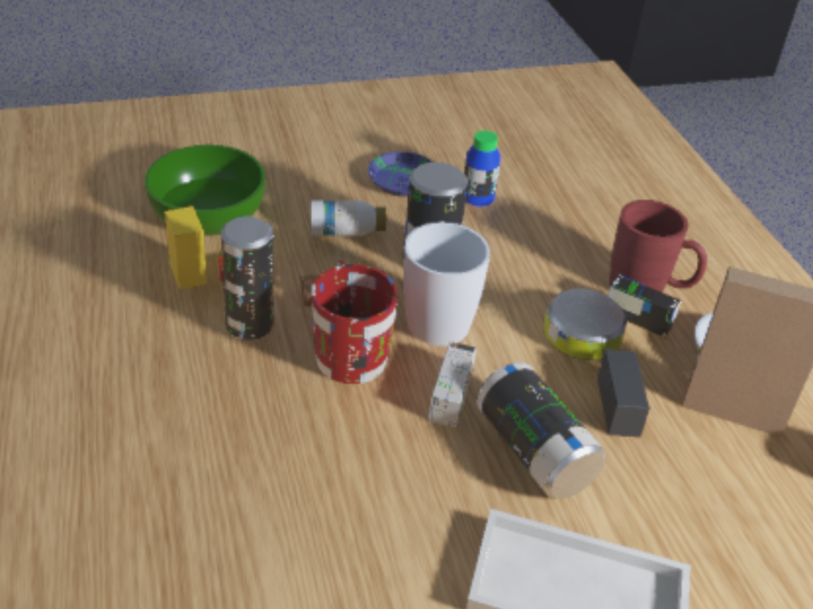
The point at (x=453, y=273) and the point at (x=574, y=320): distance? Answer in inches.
5.5 inches.
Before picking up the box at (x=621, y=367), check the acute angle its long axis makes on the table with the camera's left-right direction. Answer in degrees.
89°.
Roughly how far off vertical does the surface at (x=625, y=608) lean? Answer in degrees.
90°.
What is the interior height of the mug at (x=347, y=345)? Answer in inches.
3.6 inches.
